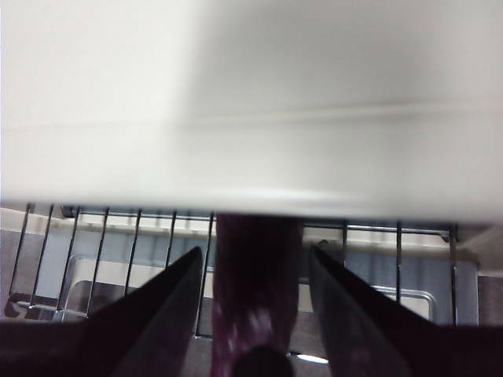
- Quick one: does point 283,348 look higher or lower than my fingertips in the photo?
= lower
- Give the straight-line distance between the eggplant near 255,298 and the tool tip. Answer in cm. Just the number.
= 1.6
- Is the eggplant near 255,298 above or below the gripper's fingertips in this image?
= below
